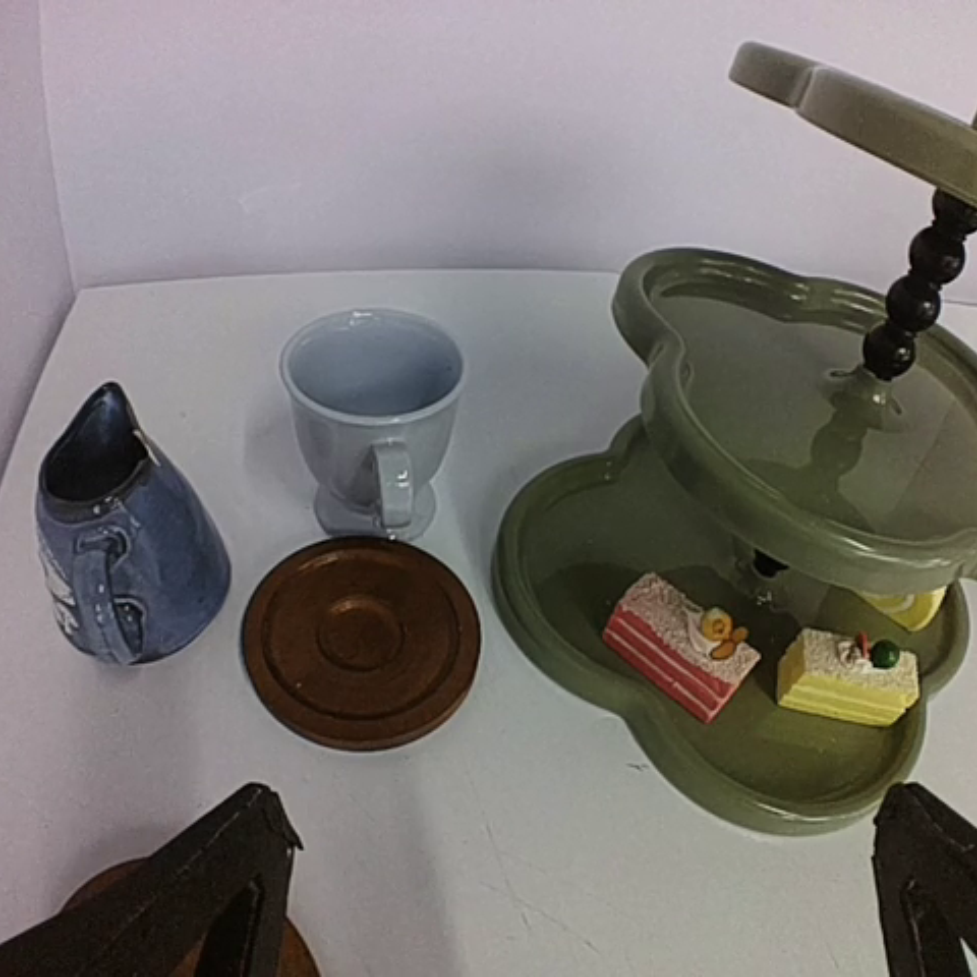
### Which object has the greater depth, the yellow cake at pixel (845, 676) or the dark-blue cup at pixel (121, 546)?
The yellow cake is further away.

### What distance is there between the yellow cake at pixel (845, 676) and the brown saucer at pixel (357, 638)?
I get 9 inches.

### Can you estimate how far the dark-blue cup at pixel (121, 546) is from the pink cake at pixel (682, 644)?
Straight line: 9 inches.

